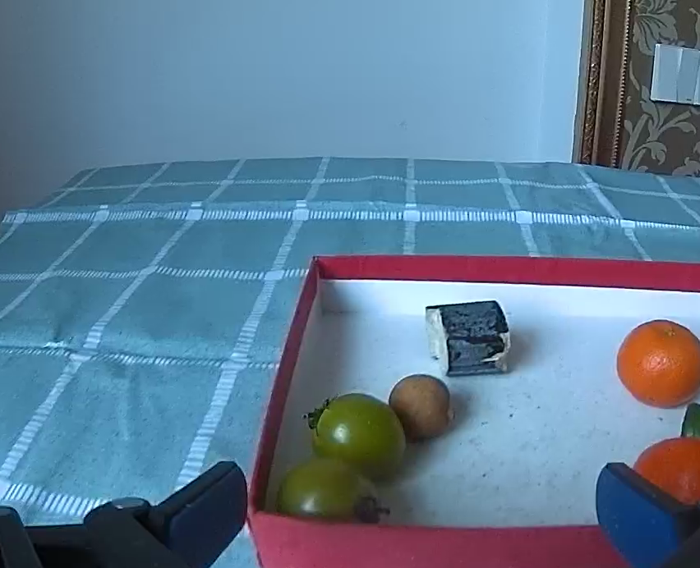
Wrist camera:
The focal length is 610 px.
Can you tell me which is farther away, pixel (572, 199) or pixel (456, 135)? It would be pixel (456, 135).
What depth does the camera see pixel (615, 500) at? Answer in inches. Looks like 4.7 inches.
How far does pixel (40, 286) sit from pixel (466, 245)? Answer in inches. I'd say 12.3 inches.
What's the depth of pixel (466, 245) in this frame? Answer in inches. About 17.3 inches.
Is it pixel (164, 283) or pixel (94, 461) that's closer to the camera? Pixel (94, 461) is closest.
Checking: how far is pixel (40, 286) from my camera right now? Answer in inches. Looks like 15.8 inches.
